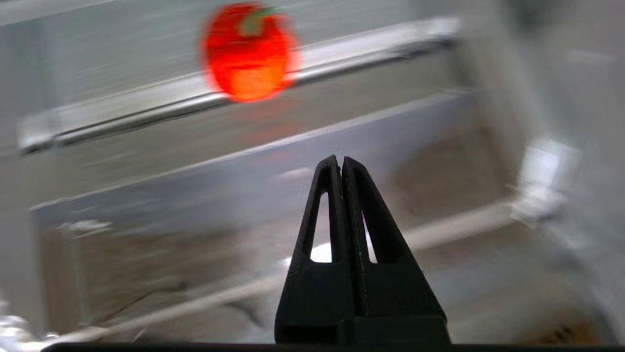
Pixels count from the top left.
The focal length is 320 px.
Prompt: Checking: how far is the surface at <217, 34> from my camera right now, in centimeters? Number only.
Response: 25.3

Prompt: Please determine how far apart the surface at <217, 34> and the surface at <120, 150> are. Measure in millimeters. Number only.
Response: 182

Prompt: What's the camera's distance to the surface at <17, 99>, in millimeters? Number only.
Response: 279

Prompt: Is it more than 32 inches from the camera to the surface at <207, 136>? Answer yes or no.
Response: No

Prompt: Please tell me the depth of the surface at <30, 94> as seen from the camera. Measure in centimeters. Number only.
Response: 28.2

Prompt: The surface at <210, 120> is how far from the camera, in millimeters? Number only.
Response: 353

